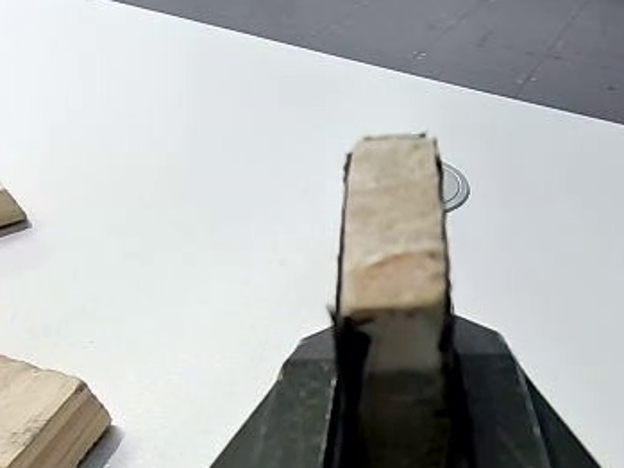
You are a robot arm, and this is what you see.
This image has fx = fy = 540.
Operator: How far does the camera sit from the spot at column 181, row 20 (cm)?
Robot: 42.4 cm
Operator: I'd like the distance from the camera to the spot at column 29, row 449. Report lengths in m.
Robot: 0.158 m
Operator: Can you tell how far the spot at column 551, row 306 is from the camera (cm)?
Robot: 20.2 cm
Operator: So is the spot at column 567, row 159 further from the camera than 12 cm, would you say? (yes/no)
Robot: Yes
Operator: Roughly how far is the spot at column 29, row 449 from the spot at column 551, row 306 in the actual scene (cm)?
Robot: 17.9 cm
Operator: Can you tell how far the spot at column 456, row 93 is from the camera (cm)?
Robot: 33.5 cm
